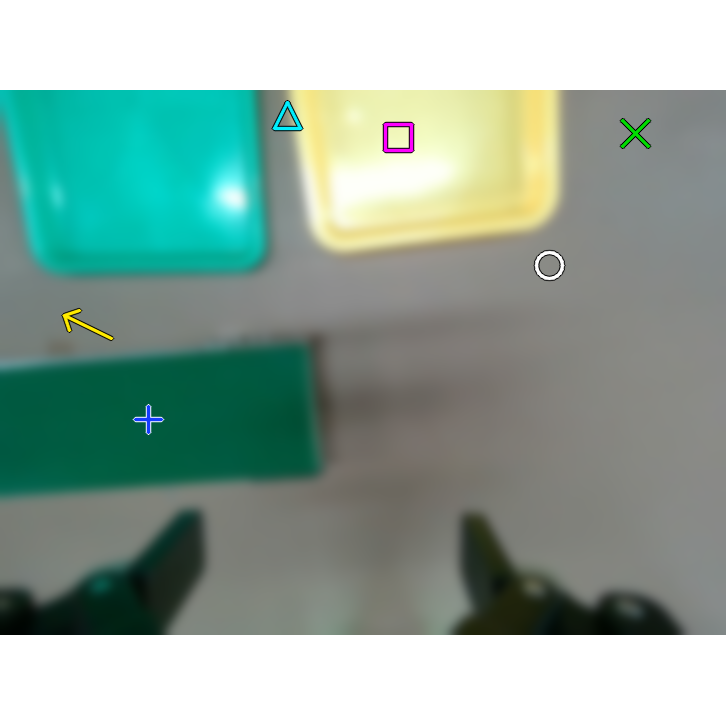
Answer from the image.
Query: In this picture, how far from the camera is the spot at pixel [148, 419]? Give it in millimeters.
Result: 473 mm
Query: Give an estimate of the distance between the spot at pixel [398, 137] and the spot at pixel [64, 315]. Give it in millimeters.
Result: 435 mm
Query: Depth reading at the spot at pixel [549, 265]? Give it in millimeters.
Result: 502 mm
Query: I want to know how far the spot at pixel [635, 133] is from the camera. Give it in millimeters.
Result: 468 mm
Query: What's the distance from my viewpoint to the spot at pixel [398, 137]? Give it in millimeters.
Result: 466 mm
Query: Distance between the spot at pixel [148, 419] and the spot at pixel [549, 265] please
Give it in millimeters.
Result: 480 mm
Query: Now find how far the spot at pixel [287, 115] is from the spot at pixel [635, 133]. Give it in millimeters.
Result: 373 mm
